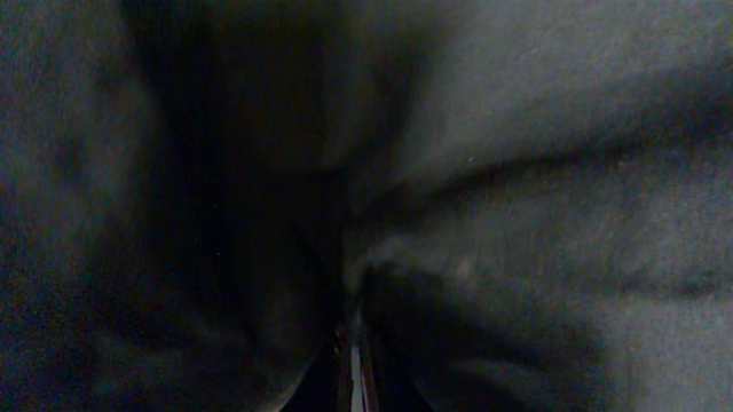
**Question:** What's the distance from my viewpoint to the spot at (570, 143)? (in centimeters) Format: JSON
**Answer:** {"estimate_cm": 8}

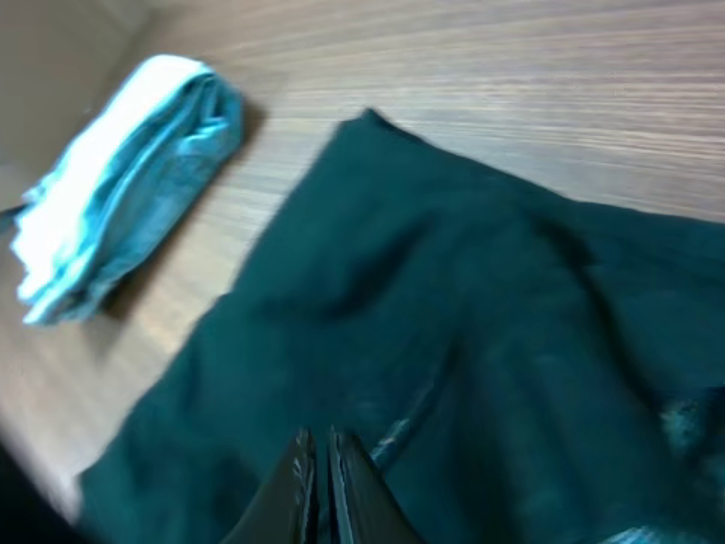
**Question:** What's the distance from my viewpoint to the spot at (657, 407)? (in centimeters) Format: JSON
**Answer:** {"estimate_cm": 12}

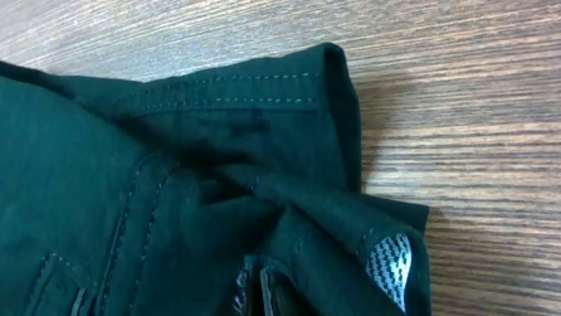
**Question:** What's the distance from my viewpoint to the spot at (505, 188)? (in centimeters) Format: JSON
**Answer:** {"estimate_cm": 10}

